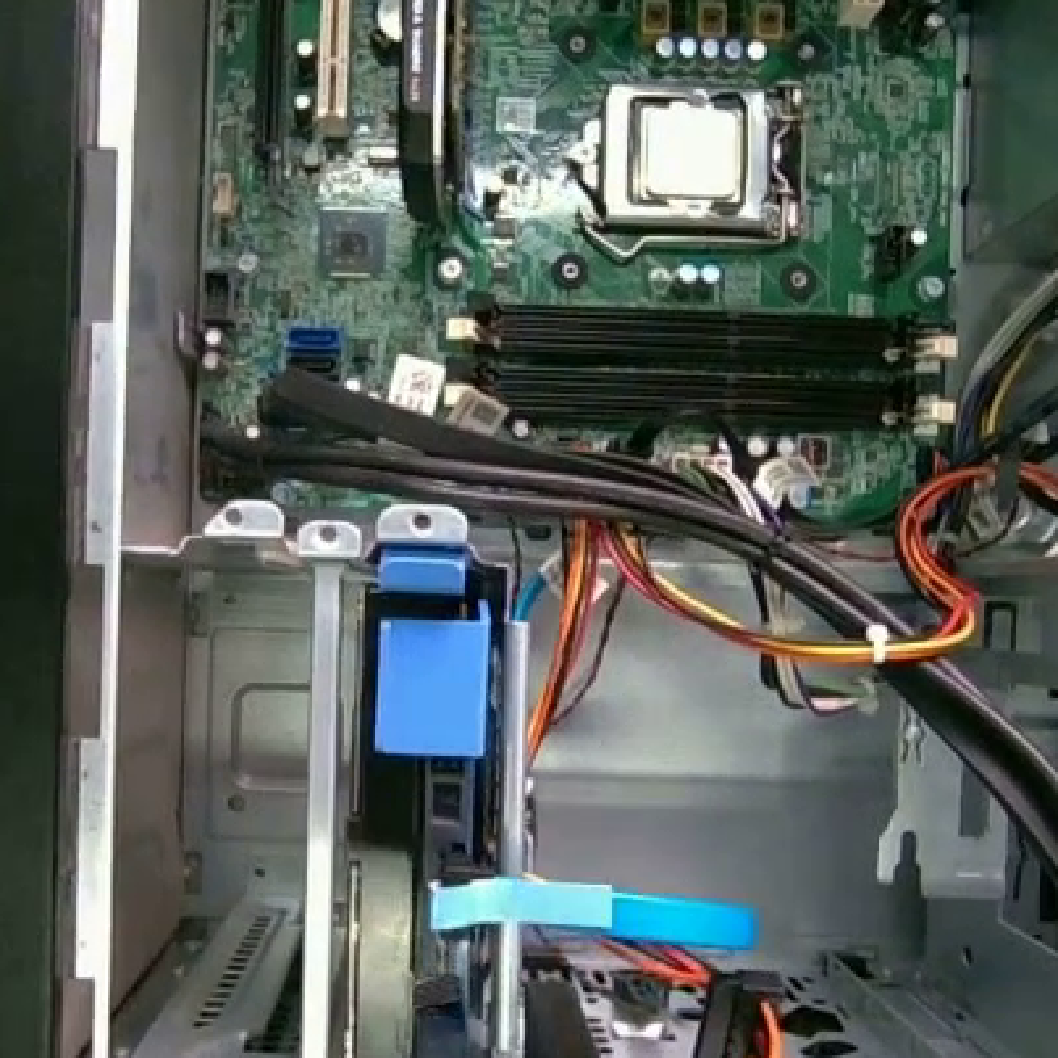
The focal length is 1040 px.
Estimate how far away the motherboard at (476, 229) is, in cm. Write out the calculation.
Real size ~ 24.7 cm
Edge pixels: (204, 219), (952, 247)
Apparent size = sqrt((952 - 204)**2 + (247 - 219)**2) = 749 px
Depth = focal length * real size / apparent size = 1040 * 24.7 / 749 = 34.3 cm
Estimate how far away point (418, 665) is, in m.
0.20
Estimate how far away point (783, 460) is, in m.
0.32
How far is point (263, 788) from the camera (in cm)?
35.4
